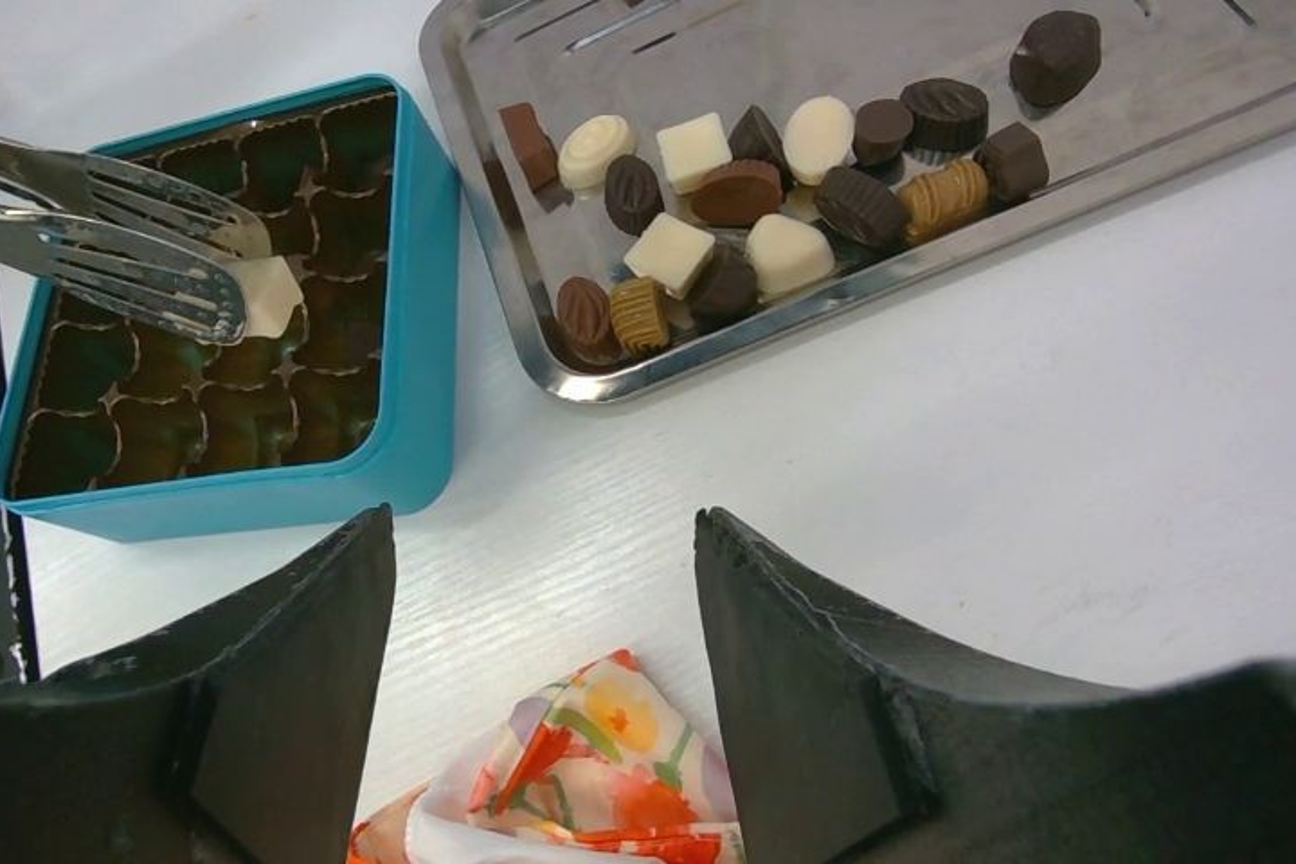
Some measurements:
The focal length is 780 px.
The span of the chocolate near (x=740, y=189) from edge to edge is 4cm.
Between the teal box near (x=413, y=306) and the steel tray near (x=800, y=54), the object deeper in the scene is the steel tray.
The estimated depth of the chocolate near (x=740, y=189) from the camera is 31cm.
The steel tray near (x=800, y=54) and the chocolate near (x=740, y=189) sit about 9cm from each other.
